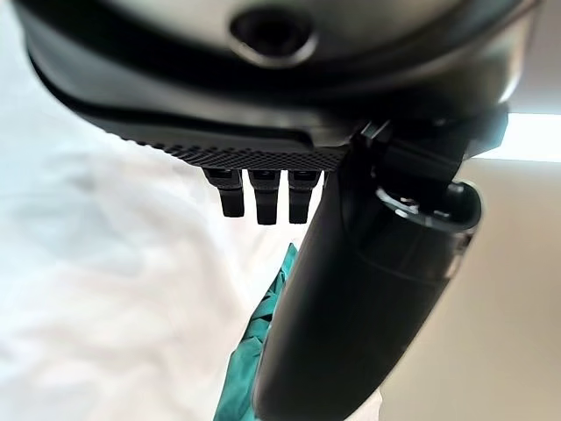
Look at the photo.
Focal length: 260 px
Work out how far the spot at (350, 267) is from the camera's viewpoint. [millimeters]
The depth is 65 millimeters.
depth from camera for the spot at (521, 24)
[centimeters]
Somewhere near 4.4 centimeters.
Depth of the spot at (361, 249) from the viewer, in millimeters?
The spot at (361, 249) sits about 63 millimeters away.
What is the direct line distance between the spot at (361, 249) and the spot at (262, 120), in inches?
roughly 1.5 inches
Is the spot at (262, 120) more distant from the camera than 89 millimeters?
no
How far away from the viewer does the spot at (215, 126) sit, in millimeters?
Maybe 66 millimeters.
